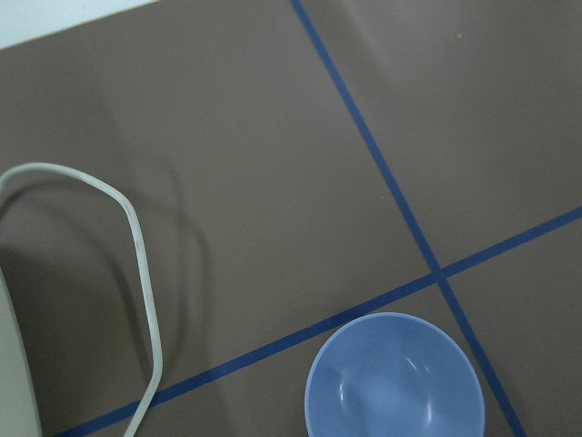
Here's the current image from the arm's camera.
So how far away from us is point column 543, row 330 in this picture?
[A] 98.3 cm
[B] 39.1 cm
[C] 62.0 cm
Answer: B
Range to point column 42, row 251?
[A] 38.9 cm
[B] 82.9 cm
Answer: A
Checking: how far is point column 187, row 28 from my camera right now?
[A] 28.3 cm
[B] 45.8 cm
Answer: B
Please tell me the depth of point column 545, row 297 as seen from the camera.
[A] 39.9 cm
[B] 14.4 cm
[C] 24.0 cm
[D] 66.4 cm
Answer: A
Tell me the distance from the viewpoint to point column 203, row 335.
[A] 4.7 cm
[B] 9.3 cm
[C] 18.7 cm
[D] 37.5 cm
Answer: D
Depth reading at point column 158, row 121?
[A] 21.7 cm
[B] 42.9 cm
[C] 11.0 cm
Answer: B
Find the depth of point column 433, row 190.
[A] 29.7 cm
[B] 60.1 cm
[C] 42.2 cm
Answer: C
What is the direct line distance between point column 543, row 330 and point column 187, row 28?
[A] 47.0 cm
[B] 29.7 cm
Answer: A
